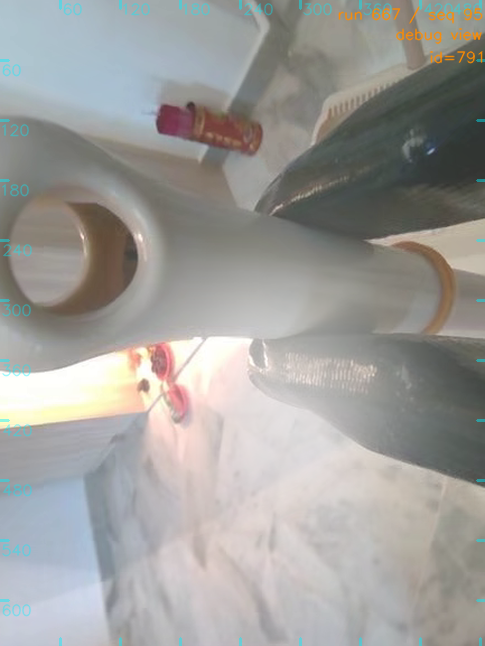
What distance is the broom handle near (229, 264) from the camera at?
Close to 2.5 inches.
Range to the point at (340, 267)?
Depth: 3.1 inches.
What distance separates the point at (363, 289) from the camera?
3.2 inches from the camera.
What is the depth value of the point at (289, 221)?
Maybe 3.1 inches.
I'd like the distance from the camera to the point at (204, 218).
Roughly 2.5 inches from the viewpoint.
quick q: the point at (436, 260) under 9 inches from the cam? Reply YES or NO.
YES
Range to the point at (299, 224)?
About 3.1 inches.
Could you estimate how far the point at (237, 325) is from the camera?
Close to 2.8 inches.
